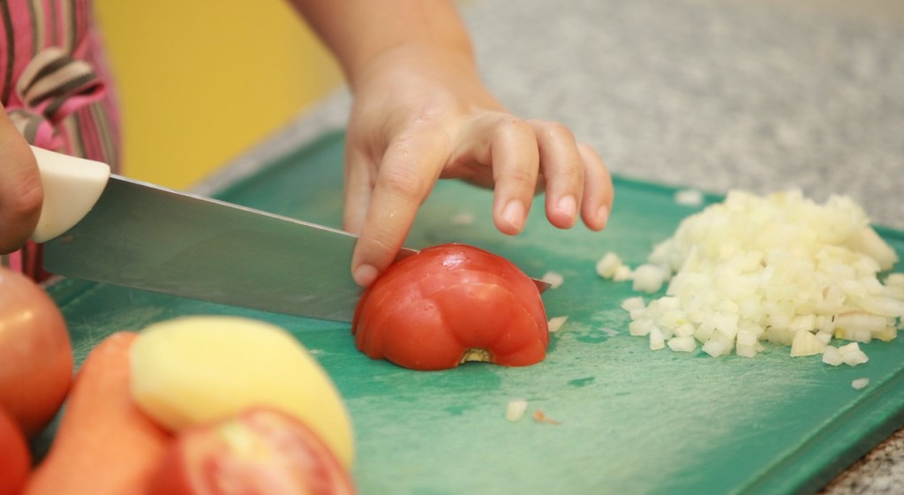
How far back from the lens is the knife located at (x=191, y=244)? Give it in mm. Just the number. 591
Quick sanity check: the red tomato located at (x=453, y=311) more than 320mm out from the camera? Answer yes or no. Yes.
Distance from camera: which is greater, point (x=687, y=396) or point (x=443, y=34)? point (x=443, y=34)
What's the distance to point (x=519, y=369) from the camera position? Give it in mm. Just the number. 568
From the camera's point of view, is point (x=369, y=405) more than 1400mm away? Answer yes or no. No.
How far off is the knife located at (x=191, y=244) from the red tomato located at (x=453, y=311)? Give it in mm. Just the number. 112
